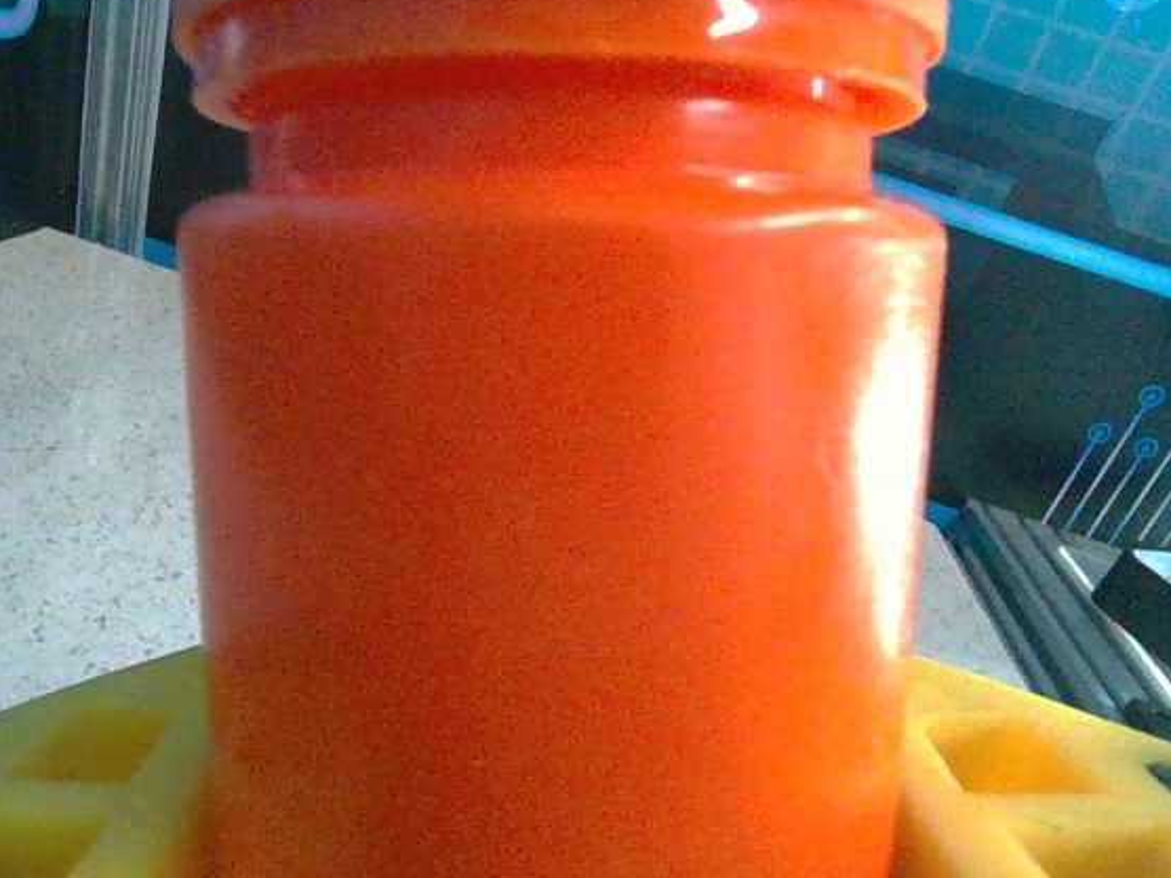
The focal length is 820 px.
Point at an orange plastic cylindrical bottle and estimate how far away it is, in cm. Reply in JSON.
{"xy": [561, 314], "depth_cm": 4.5}
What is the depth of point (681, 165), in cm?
4.8
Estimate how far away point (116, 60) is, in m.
0.603
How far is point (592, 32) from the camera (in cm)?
4.4
